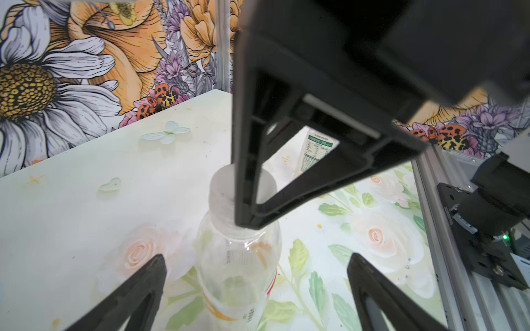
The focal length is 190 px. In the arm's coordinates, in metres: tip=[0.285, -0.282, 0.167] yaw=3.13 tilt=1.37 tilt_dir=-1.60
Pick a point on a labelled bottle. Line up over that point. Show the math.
Labelled bottle: at (240, 308)
Where the gripper would land: (259, 265)
Error right in the image ≈ -0.008 m
Error up in the image ≈ -0.001 m
Image right, in the arm's axes = (cos(yaw), sin(yaw)) = (cos(3.13), sin(3.13)) = (-1.000, 0.012)
Image up, in the arm's axes = (-sin(yaw), cos(yaw)) = (-0.012, -1.000)
Move = error right × image right + error up × image up = -0.008 × (-1.000, 0.012) + (-0.001) × (-0.012, -1.000) = (0.008, 0.001) m
Goal = tip + move = (0.285, -0.282) + (0.008, 0.001) = (0.293, -0.281) m
Distance to move = √(0.008² + 0.001²) = 0.008 m
Lined up already (within 0.02 m)? 0.008 < 0.02, so yes
